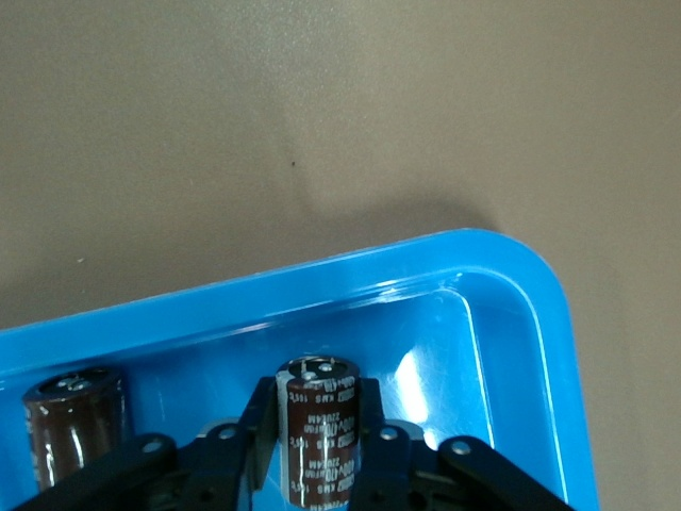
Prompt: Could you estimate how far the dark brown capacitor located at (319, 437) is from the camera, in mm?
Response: Depth: 138 mm.

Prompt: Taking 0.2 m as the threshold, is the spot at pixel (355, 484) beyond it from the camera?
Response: No.

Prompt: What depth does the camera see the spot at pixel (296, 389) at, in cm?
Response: 13.8 cm from the camera.

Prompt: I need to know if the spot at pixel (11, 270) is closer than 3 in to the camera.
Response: No.

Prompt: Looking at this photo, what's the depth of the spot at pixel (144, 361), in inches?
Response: Looks like 6.4 in.

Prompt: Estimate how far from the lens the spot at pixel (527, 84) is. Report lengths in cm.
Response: Around 16.0 cm.

